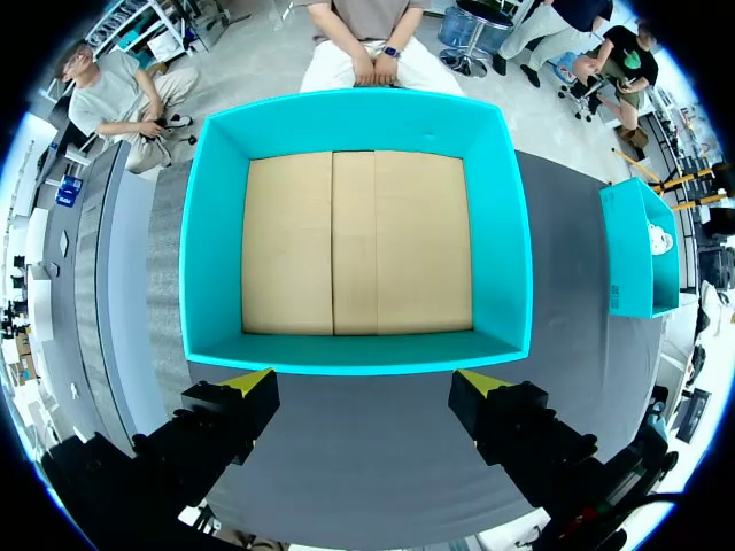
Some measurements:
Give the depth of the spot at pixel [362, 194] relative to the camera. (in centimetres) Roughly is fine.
Close to 34cm.
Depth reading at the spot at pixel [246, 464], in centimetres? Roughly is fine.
Its depth is about 34cm.
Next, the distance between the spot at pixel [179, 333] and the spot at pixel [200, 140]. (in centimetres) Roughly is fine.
It's about 34cm.
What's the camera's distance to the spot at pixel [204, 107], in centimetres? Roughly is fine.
Approximately 114cm.
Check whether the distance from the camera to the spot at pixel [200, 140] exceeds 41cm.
no
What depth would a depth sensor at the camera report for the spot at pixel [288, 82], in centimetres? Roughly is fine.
It's roughly 113cm from the lens.
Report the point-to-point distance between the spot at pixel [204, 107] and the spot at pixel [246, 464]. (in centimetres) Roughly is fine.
I'd say 207cm.
